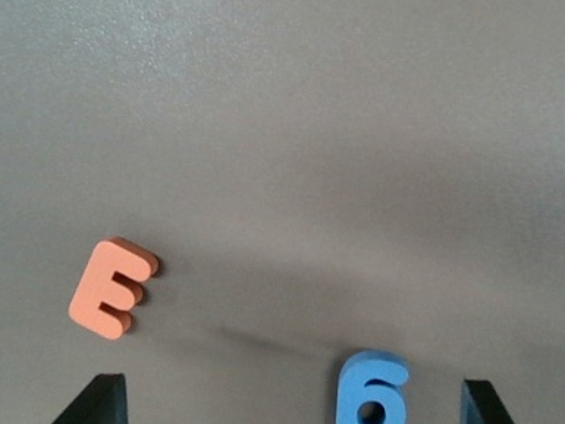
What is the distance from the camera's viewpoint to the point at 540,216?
184 millimetres

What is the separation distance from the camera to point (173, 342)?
0.678 feet

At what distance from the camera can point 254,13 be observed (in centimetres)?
18.3

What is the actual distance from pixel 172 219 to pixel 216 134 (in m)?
0.033

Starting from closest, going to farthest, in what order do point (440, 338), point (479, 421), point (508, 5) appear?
point (479, 421) → point (508, 5) → point (440, 338)

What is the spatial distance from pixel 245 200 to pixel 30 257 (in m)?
0.079

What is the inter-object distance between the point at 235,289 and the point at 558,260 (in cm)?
11.1

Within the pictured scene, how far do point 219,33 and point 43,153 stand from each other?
73mm

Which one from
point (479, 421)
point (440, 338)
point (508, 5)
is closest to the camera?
point (479, 421)

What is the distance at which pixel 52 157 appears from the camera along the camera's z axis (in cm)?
19.9

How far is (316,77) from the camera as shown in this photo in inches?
7.25

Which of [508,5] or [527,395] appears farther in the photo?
[527,395]

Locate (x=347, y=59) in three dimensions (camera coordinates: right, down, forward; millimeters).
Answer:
(21, -50, 182)

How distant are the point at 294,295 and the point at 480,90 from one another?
0.305 feet

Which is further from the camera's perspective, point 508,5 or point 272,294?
point 272,294

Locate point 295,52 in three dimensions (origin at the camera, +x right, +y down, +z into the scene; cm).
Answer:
(0.4, -5.2, 18.3)

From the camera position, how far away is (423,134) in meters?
0.183

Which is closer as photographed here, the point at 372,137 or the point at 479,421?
the point at 479,421

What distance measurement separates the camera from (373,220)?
190 millimetres

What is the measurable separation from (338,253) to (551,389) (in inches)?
3.52

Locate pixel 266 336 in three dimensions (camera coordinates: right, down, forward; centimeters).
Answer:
(-0.5, 4.4, 20.2)

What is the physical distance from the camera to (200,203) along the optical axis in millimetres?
196

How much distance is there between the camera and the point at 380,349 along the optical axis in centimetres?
19.8
